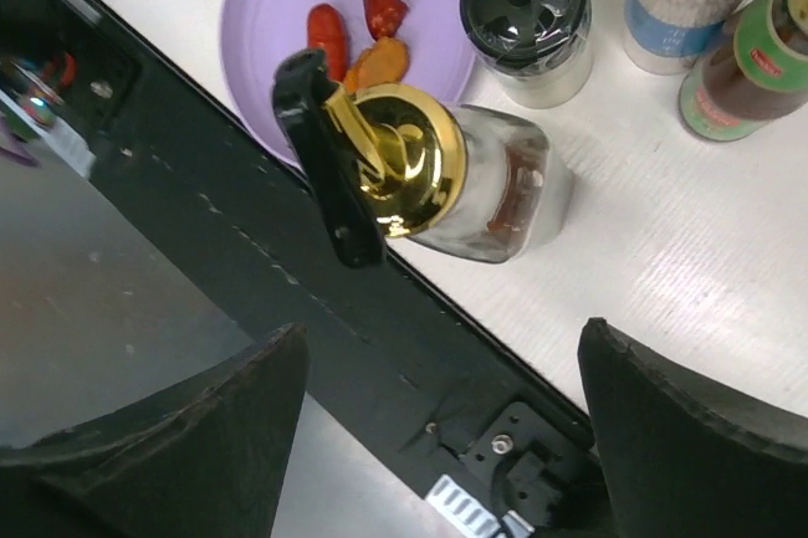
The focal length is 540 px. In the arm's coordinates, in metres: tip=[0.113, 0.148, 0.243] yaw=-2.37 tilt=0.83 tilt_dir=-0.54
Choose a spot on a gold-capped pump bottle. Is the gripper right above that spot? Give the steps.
Gold-capped pump bottle: at (436, 174)
Where the gripper would land: (535, 263)
Error right in the picture ≈ 0.007 m (measured in the arm's xy plane; from this camera angle, the point appears left of the landing spot)
Error up in the picture ≈ 0.040 m
Picture right, in the arm's axes = (cos(yaw), sin(yaw)) = (cos(-2.37), sin(-2.37)) = (-0.717, -0.697)
Picture up, in the arm's axes = (-sin(yaw), cos(yaw)) = (0.697, -0.717)
Move = error right × picture right + error up × picture up = 0.007 × (-0.717, -0.697) + 0.040 × (0.697, -0.717) = (0.023, -0.034) m
Goal = tip + move = (0.113, 0.148) + (0.023, -0.034) = (0.136, 0.114) m
Length of the move = √(0.023² + (-0.034)²) = 0.041 m
Lined up (within 0.02 m)? 0.041 ≥ 0.02, so no
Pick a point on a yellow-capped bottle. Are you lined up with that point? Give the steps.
Yellow-capped bottle: at (796, 31)
Where the gripper would land: (535, 263)
Error right in the picture ≈ 0.103 m
Error up in the picture ≈ 0.091 m
Picture right, in the arm's axes = (cos(yaw), sin(yaw)) = (cos(-2.37), sin(-2.37)) = (-0.717, -0.697)
Picture up, in the arm's axes = (-sin(yaw), cos(yaw)) = (0.697, -0.717)
Move = error right × picture right + error up × picture up = 0.103 × (-0.717, -0.697) + 0.091 × (0.697, -0.717) = (-0.010, -0.137) m
Goal = tip + move = (0.113, 0.148) + (-0.010, -0.137) = (0.103, 0.011) m
Length of the move = √((-0.010)² + (-0.137)²) = 0.137 m
Lined up (within 0.02 m)? 0.137 ≥ 0.02, so no
